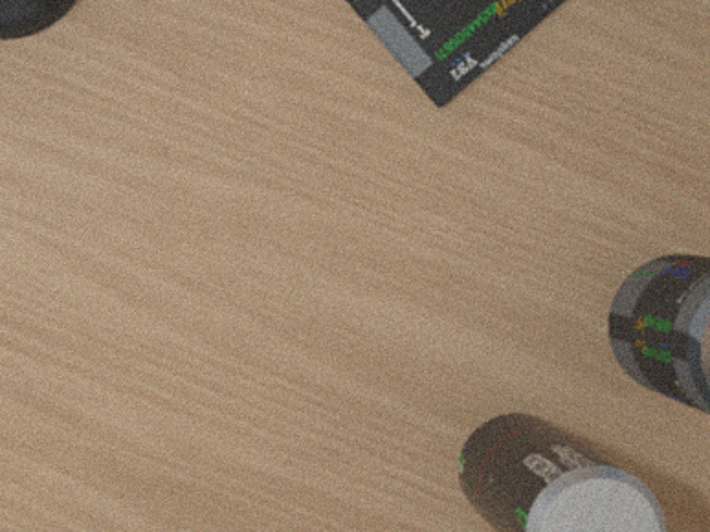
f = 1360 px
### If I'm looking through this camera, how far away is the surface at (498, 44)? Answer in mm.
635

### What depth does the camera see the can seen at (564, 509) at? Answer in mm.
521

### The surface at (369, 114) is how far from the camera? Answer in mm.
639

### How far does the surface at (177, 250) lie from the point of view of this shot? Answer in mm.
631

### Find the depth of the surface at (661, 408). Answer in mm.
663

